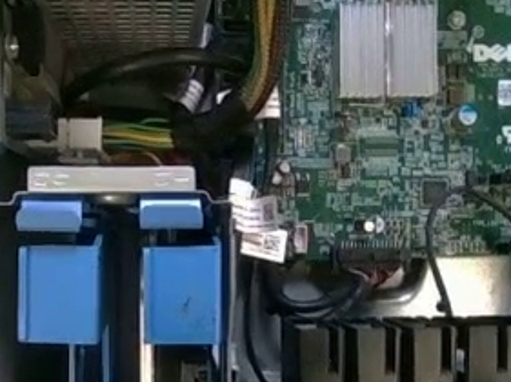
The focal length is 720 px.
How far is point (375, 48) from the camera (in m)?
0.316
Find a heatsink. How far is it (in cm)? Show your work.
Position in the image: (388, 39)
Edges: (387, 0), (389, 99)
Span in pixels = √((389 − 387)² + (99 − 0)²) = 99 px
Real span ≈ 4.3 cm
Distance = focal length × real span ÷ span in pixels = 720 × 4.3 ÷ 99 = 31.3 cm
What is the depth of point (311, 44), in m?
0.324
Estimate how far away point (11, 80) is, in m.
0.211
